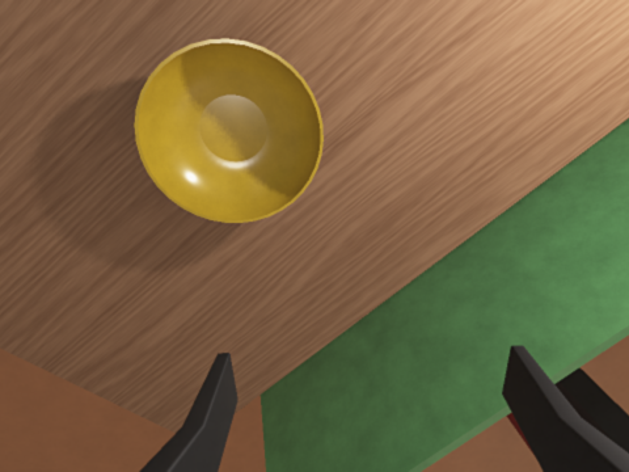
What offset, measured in the gripper's frame, separates the fingertips from the bowl at pixel (228, 130) (cm)? Answer in JSON. Count right and down and forward as positive.
Answer:
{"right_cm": -12.1, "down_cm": -3.3, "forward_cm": 32.2}
From the tips of the fingers, how far forward along the approach axis is the spot at (499, 122) (cm)? Answer in JSON.
Answer:
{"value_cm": 39.7}
Work out how far left or right the spot at (499, 122) is from the claw. Use cm. Answer in JSON. Use signs: + is right.
Answer:
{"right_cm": 19.8}
remaining end effector advance to the spot at (347, 272) (cm)? Answer in JSON.
Answer:
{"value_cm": 37.2}
